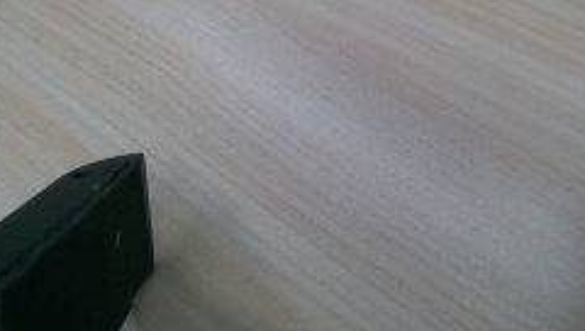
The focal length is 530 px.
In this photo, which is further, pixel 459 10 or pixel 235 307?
pixel 459 10

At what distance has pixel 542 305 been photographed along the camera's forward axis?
0.093m

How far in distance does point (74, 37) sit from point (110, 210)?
6.9 cm

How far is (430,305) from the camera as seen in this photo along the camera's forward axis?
9.5 cm

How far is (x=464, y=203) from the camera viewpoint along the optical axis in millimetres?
102

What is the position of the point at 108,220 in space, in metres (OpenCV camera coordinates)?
(-0.024, 0.007, 0.073)

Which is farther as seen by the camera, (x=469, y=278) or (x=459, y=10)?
(x=459, y=10)

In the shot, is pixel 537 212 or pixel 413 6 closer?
pixel 537 212

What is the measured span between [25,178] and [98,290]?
52 millimetres

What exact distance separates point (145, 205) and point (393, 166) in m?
0.049

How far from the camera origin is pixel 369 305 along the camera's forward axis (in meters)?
0.096

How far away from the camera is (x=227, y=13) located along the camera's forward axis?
126 millimetres

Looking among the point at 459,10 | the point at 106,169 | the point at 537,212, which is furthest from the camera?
the point at 459,10

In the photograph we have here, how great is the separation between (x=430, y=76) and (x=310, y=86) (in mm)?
27

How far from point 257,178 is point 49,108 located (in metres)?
0.049

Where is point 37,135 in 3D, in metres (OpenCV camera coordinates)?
(-0.053, -0.007, 0.117)

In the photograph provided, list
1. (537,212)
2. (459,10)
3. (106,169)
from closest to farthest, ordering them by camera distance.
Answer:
(106,169) < (537,212) < (459,10)

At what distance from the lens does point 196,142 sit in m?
0.113

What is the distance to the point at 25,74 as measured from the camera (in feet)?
0.407

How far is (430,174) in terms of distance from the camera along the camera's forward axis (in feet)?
0.345

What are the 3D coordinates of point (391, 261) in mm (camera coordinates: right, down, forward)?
(19, 18, 99)

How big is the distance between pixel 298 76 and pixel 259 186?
0.027m

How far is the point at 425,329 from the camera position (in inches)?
3.67
